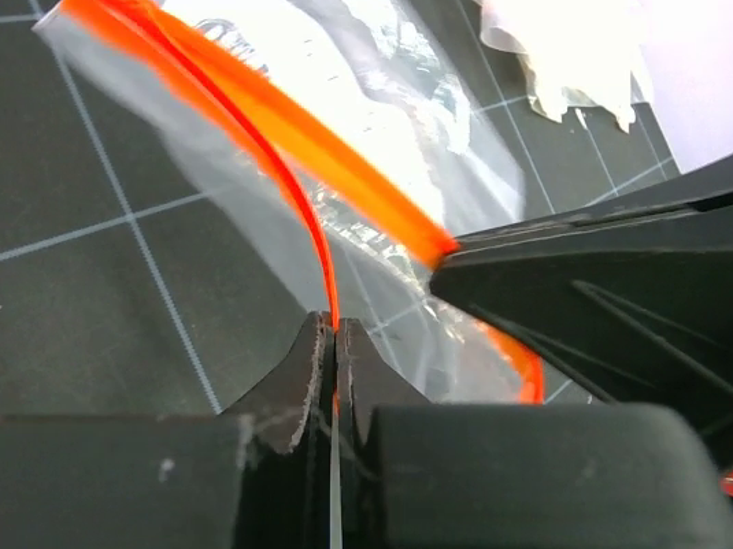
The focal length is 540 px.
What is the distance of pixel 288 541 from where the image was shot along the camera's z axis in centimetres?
5.5

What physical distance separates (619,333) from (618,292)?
0.045ft

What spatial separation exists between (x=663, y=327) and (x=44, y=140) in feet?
0.85

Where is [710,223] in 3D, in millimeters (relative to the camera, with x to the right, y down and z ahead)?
(78, -12, 124)

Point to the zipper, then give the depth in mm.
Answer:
[250,97], 116 mm

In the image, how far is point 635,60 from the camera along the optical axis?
57.5 centimetres

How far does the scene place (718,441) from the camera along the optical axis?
0.14m

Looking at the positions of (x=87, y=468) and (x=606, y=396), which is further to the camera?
(x=606, y=396)

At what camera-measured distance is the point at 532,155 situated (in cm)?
44.8

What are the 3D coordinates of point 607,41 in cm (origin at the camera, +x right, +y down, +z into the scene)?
(24.3, -23.5, 54.2)

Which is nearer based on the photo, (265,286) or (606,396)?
(606,396)

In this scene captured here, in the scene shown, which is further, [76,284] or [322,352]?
[76,284]

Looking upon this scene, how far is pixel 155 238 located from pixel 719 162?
22.9 centimetres

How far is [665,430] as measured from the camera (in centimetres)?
3.5

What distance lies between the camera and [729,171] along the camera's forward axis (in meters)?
0.13

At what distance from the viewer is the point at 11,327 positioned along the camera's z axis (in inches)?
8.60

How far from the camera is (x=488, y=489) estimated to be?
32 millimetres

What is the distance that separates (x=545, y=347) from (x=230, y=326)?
0.555 ft
